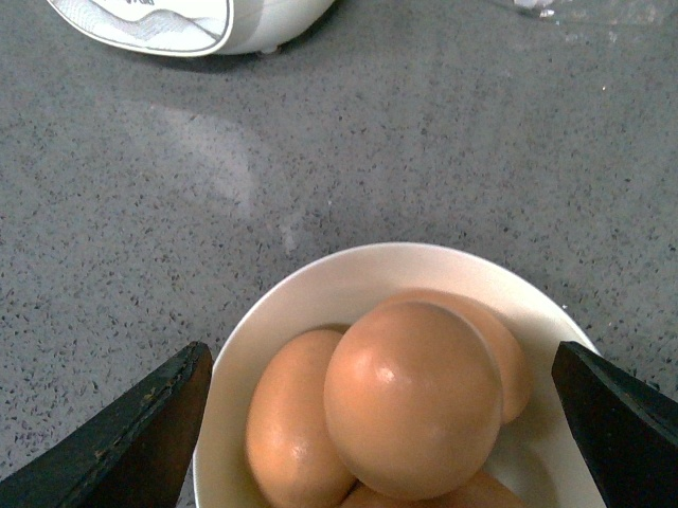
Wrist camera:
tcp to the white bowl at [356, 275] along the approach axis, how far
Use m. About 0.047 meters.
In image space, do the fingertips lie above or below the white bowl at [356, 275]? Below.
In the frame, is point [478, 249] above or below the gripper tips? Above.
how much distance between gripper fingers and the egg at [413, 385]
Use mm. About 15 millimeters.
